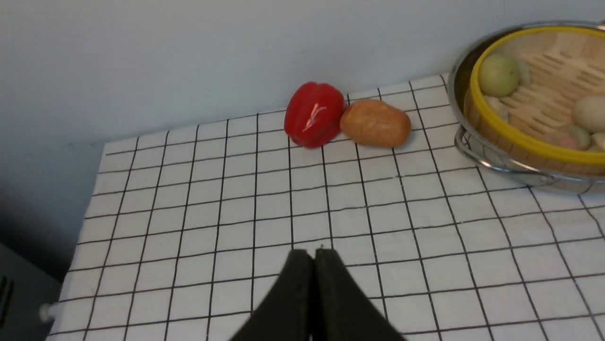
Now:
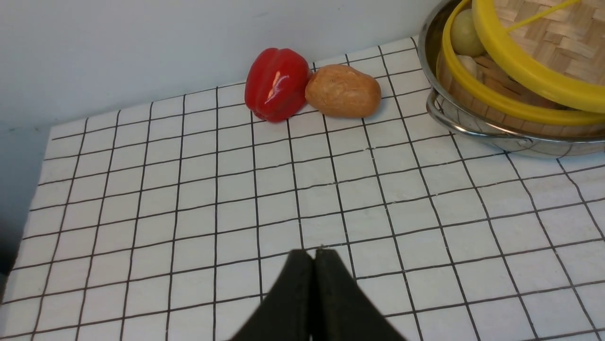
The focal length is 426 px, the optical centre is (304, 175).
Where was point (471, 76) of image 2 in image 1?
[497, 116]
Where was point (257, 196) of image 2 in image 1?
[292, 215]
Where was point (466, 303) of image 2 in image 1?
[488, 325]
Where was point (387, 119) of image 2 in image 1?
[416, 149]
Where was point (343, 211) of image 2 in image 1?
[372, 233]
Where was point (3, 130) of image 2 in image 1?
[62, 144]
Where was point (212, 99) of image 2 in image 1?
[253, 124]
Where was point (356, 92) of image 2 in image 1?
[388, 125]
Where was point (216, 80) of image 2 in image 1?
[257, 107]
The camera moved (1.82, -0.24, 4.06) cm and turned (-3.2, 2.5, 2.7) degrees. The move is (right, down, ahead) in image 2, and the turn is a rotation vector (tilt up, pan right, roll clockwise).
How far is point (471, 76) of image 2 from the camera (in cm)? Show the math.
In image 1: (497, 116)
Lens distortion: small
Corrected for the turn = (497, 116) rotated by (3.2, -2.5, -2.7) degrees = (473, 84)
Shift in y = 84 − 76 = 8 px, too small to triangulate
Estimated depth ≈ 43.3 cm
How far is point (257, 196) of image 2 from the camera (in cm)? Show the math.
In image 1: (292, 215)
Lens distortion: small
Corrected for the turn = (292, 215) rotated by (3.2, -2.5, -2.7) degrees = (275, 192)
Shift in x = 275 − 257 = 18 px
Pixels from centre = 275 − 304 = -29 px
Depth = (focal length × move right − pixels from centre × move ahead) / shift = (426 × 1.82 − (-29) × 4.06) / 18 = (775.32 − (-117.74)) / 18 = 893.06 / 18 = 49.6 cm
